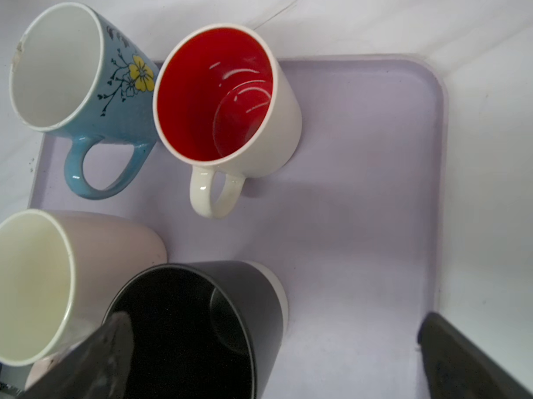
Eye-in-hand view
The remaining forward travel before the fingers are even with the black cup at pixel x=182, y=336 is 6.6 cm.
To point right at the black cup at pixel x=182, y=336, I need to shift 5.9 cm left and 10.0 cm down.
